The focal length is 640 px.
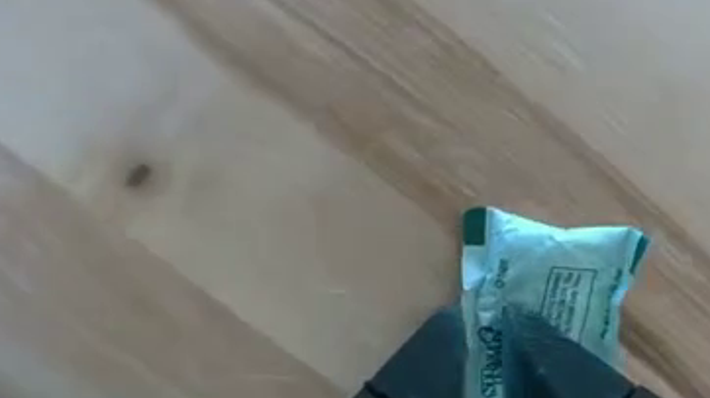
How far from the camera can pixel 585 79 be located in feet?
0.321

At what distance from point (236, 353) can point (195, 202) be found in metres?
0.026

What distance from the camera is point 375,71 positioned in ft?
0.329

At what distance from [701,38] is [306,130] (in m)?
0.063

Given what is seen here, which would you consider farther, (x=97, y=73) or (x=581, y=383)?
(x=97, y=73)

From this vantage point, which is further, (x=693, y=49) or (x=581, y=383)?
(x=693, y=49)

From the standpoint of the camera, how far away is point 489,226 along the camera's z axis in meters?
0.101

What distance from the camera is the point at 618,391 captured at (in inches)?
2.83

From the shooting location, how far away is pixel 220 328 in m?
0.107

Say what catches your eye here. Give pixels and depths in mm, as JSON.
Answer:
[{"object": "green sachet", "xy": [548, 306], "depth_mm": 104}]

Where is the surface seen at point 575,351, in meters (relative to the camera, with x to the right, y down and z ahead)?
(0.030, 0.021, 0.084)

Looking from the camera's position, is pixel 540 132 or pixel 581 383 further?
pixel 540 132

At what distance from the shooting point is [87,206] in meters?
0.106

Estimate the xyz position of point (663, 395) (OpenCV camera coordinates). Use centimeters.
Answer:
(5.3, 3.4, 10.3)

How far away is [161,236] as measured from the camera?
0.347 ft

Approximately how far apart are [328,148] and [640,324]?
59 millimetres

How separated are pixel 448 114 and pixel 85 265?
0.062 meters

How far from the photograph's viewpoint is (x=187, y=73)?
0.102 metres
